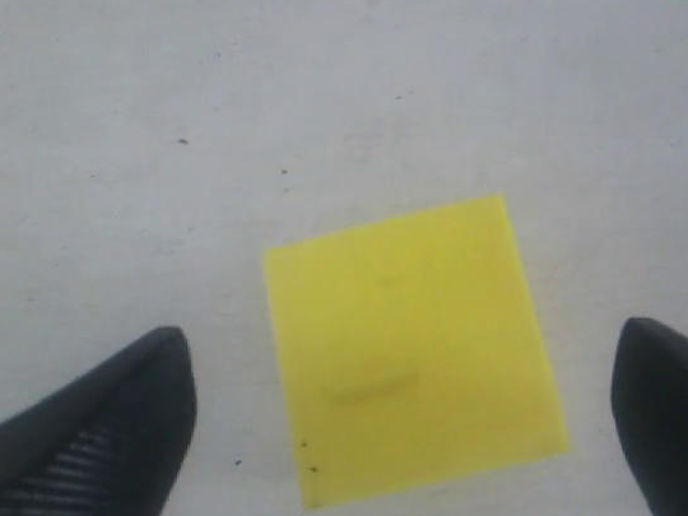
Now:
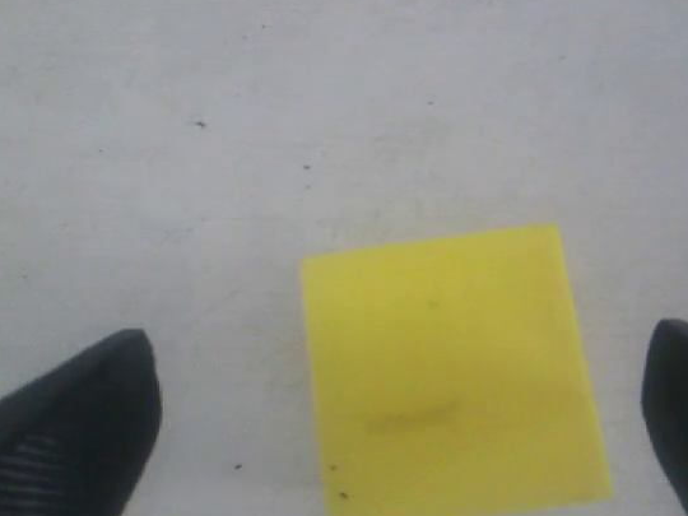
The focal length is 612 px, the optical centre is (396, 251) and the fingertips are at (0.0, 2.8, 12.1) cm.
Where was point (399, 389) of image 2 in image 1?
[361, 365]
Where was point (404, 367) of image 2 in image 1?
[364, 344]
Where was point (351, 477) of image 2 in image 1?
[319, 451]
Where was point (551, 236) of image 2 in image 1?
[496, 205]
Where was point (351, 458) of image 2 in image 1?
[318, 433]
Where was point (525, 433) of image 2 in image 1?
[482, 397]
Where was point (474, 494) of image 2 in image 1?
[436, 459]
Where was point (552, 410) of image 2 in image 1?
[506, 372]
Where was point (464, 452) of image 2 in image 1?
[425, 420]
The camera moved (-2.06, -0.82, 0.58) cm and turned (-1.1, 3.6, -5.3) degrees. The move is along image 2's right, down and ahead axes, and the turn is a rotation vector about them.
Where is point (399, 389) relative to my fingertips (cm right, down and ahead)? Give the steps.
Match in image 1: (361, 365)
Lens distortion: small
With the camera's turn undone = (361, 365) rotated by (1.1, -3.6, 5.3) degrees = (313, 348)
Disparity in x = 313 − 399 = -86 px
Pixels from centre = 313 − 396 = -83 px
Depth = (focal length × move right − pixels from centre × move ahead) ÷ disparity = (612 × (-2.06) − (-83) × 0.58) ÷ (-86) = (-1260.72 − (-48.14)) ÷ (-86) = -1212.58 ÷ (-86) = 14.1 cm
Right of the camera = (x − centre x) × depth ÷ focal length = (399 − 396) × 14.1 ÷ 612 = 0.1 cm
Down from the camera = (y − centre y) × depth ÷ focal length = (389 − 251) × 14.1 ÷ 612 = 3.2 cm
From the fingertips = (right, down, depth) − fingertips = (0.1, 3.2, 14.1) − (0.0, 2.8, 12.1) = (0.1, 0.4, 2.0) cm
If I closed now, would that point be between the fingertips? no
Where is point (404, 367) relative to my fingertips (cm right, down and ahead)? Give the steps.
Match in image 1: (364, 344)
Lens distortion: small
With the camera's turn undone = (364, 344) rotated by (1.1, -3.6, 5.3) degrees = (317, 327)
Disparity in x = 317 − 404 = -87 px
Pixels from centre = 317 − 396 = -79 px
Depth = (focal length × move right − pixels from centre × move ahead) ÷ disparity = (612 × (-2.06) − (-79) × 0.58) ÷ (-87) = (-1260.72 − (-45.82)) ÷ (-87) = -1214.9 ÷ (-87) = 14.0 cm
Right of the camera = (x − centre x) × depth ÷ focal length = (404 − 396) × 14.0 ÷ 612 = 0.2 cm
Down from the camera = (y − centre y) × depth ÷ focal length = (367 − 251) × 14.0 ÷ 612 = 2.7 cm
From the fingertips = (right, down, depth) − fingertips = (0.2, 2.7, 14.0) − (0.0, 2.8, 12.1) = (0.2, -0.1, 1.9) cm
If I closed now, would that point be between the fingertips? no
